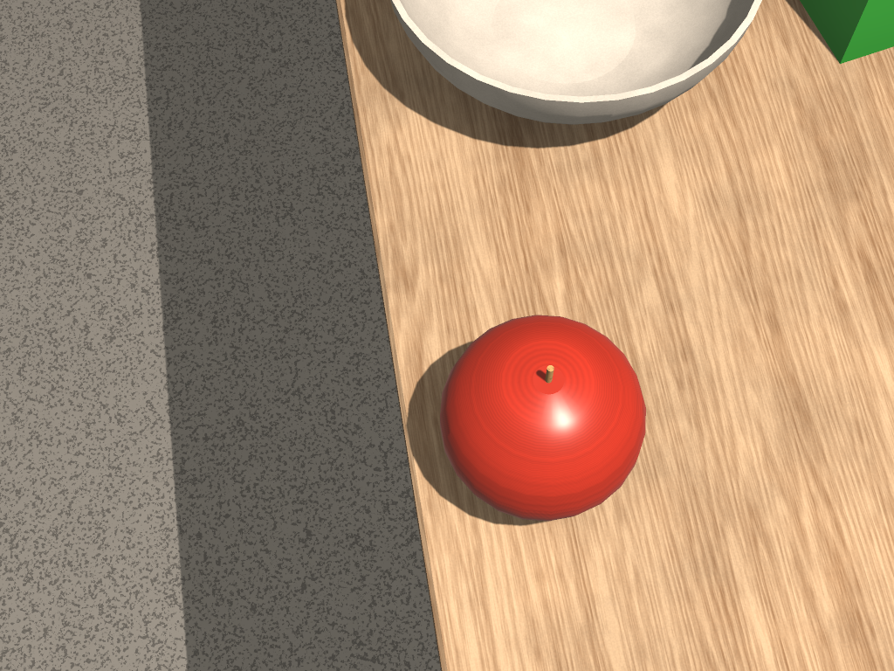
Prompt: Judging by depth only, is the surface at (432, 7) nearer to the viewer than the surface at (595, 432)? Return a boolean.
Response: False

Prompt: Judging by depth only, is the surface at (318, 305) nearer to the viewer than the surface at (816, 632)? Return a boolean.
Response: False

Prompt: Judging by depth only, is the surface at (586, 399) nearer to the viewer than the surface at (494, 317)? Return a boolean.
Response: True

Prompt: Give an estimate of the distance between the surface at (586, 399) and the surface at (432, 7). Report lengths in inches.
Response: As the crow flies, the surface at (586, 399) to the surface at (432, 7) is 9.3 in.

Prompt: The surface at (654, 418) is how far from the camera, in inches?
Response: The estimated depth of the surface at (654, 418) from the camera is 20.5 in.

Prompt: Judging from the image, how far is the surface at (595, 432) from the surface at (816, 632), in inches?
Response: The actual distance between the surface at (595, 432) and the surface at (816, 632) is close to 4.9 in.

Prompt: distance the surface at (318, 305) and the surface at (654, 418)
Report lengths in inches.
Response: The estimated distance from the surface at (654, 418) to the surface at (318, 305) is 43.0 in.

